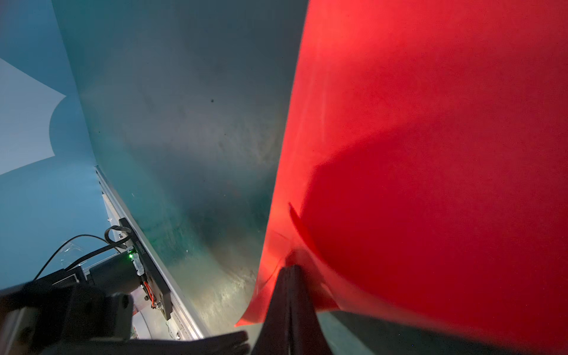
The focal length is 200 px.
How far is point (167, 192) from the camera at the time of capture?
192mm

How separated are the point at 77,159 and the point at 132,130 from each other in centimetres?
41.4

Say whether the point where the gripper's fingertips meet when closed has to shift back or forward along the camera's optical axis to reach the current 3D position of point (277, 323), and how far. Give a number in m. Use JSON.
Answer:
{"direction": "back", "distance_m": 0.031}

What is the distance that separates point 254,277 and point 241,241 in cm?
2.3

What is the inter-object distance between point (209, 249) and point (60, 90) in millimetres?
503

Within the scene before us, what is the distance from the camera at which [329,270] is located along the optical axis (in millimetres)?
80

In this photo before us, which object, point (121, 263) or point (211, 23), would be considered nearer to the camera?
point (211, 23)

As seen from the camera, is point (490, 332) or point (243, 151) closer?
point (490, 332)

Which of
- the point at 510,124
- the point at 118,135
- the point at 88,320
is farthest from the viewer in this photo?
the point at 118,135

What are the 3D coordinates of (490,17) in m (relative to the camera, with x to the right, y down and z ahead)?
(0.040, -0.027, 0.039)

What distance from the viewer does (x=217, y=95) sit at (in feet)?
0.338

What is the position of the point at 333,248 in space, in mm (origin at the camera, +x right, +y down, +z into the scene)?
(19, 30, 77)

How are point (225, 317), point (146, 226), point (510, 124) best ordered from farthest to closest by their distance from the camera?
1. point (146, 226)
2. point (225, 317)
3. point (510, 124)

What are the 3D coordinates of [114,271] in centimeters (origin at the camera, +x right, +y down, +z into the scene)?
(-26.6, 15.5, 31.0)

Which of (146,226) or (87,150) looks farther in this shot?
(87,150)

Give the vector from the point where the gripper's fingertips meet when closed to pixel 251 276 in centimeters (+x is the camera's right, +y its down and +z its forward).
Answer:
(-2.1, 1.7, 3.4)

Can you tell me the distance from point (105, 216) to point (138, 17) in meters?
0.642

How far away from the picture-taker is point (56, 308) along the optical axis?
0.326 ft

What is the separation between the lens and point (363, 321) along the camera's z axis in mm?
79

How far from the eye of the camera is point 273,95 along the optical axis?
3.15 inches

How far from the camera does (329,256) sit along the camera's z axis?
0.258 ft

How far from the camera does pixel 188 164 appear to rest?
0.147 meters

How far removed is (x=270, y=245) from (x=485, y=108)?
94 mm

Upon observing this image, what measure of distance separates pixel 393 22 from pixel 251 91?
5.7 cm

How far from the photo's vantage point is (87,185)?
0.506 meters

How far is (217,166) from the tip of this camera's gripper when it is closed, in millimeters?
69

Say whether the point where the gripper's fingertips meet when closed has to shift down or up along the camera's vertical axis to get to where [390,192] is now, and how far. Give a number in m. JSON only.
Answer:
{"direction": "up", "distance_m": 0.043}
